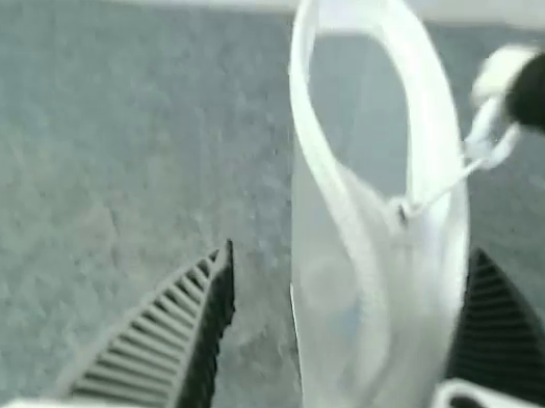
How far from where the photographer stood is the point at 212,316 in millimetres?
100

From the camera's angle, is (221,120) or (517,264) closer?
(517,264)

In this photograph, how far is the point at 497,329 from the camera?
93mm

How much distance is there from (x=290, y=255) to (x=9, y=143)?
0.226 meters

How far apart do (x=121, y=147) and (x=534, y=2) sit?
0.448 meters

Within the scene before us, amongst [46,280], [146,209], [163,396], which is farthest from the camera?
[146,209]

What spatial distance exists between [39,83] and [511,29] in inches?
19.20

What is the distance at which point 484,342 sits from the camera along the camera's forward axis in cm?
9.0

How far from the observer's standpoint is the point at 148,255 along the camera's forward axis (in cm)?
32.2

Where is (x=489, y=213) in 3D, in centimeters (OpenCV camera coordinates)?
(17.6, 0.8, 37.7)

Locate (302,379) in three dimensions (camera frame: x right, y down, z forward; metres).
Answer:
(0.018, 0.106, 0.286)

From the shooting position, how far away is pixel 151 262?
1.049 ft

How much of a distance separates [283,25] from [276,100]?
0.106 meters

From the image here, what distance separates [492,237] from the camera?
1.196ft

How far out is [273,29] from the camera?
1.539 feet

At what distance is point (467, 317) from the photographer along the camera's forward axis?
0.097 meters

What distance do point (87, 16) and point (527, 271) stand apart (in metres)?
0.441

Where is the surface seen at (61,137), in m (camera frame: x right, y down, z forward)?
(-0.162, -0.051, 0.367)

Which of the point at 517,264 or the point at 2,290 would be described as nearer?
the point at 2,290

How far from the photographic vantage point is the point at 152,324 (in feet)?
0.298

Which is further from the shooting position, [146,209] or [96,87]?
[96,87]

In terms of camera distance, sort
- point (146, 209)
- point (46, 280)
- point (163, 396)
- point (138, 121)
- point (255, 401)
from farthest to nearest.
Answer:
point (138, 121) > point (146, 209) > point (46, 280) > point (255, 401) > point (163, 396)

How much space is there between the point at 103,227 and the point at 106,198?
0.94 inches
